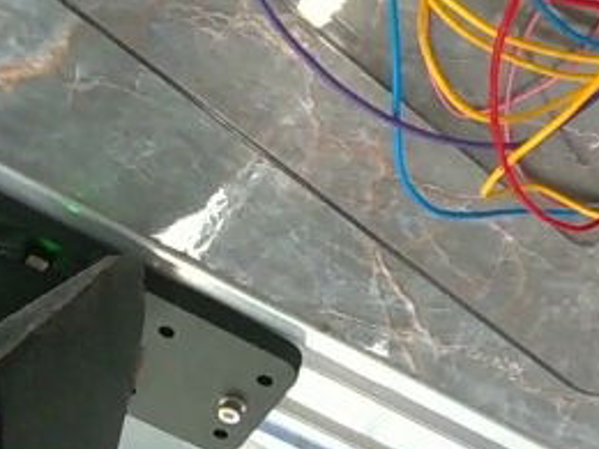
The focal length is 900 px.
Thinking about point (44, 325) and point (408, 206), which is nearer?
point (44, 325)

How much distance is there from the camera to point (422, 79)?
25.6 centimetres

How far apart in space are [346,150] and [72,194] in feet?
0.324

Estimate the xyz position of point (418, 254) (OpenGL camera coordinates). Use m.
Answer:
(0.040, -0.010, -0.299)

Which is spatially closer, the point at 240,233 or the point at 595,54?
the point at 595,54

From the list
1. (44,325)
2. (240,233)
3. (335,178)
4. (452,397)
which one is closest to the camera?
(44,325)

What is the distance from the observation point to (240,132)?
28.3 cm

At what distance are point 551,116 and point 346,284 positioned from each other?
0.324ft

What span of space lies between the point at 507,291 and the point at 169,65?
0.437 ft

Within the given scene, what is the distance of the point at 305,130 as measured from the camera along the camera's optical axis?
277mm

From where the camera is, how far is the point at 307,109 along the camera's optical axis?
272mm

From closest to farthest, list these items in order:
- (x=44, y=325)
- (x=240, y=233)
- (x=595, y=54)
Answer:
(x=44, y=325), (x=595, y=54), (x=240, y=233)

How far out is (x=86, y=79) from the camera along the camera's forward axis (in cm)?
28.2

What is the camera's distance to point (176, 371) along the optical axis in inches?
13.67

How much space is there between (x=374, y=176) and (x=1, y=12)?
0.122 metres

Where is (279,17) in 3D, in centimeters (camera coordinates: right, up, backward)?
(-0.5, 5.9, -25.4)

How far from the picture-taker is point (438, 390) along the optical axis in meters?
0.340

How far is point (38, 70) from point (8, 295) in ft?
0.241

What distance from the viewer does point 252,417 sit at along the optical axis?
1.168 ft

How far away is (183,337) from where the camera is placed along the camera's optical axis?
1.098 ft

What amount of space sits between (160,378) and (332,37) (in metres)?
0.160

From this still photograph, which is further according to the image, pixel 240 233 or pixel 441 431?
pixel 441 431

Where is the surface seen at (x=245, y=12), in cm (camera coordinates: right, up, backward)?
(-1.5, 6.0, -25.6)
